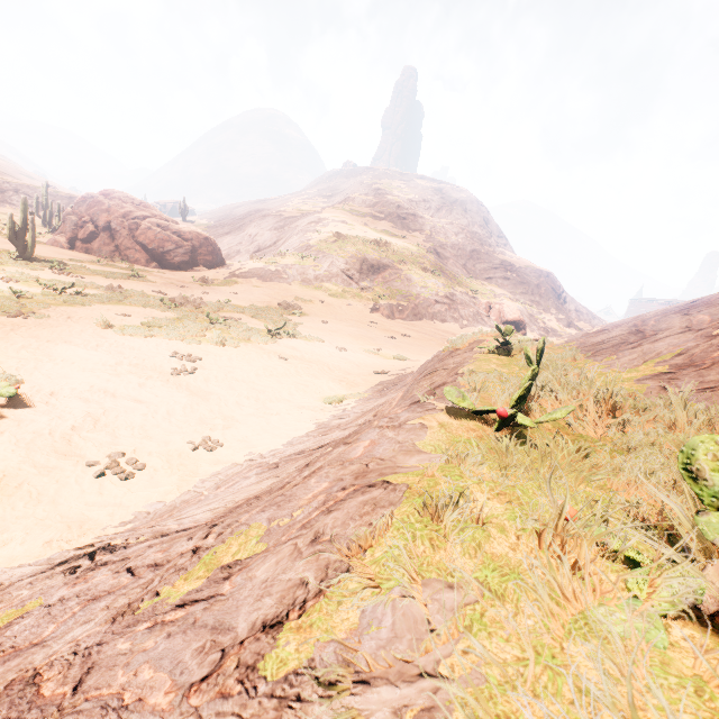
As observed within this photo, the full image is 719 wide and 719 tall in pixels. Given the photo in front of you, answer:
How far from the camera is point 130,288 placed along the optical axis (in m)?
17.1

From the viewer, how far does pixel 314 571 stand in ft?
3.59

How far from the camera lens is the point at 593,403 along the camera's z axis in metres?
2.44

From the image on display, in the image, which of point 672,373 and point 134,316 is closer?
point 672,373

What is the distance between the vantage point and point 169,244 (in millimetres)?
26453

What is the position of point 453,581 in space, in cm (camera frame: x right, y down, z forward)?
(24, 57, 92)

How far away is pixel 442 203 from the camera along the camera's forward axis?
2566 inches

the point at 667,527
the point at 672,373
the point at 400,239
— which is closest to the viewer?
the point at 667,527

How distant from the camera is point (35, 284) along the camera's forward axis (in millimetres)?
13648

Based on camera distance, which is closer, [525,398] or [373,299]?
[525,398]

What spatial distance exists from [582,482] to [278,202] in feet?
239

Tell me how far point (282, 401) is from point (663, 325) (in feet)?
23.8

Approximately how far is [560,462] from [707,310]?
6.28 m

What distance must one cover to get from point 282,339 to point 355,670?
13838 millimetres

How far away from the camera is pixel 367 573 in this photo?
0.96 meters

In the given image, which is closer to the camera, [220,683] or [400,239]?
[220,683]

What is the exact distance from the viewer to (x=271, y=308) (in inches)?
801

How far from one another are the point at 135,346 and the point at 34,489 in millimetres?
6244

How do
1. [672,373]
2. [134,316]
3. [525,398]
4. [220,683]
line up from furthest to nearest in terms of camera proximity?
[134,316], [672,373], [525,398], [220,683]

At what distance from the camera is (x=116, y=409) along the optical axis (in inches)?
249

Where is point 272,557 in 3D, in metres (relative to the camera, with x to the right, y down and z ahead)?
(-0.32, 0.72, 1.31)

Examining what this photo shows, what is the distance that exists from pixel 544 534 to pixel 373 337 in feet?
60.2

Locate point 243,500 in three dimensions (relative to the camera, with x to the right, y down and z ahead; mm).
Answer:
(-834, 1012, 2580)
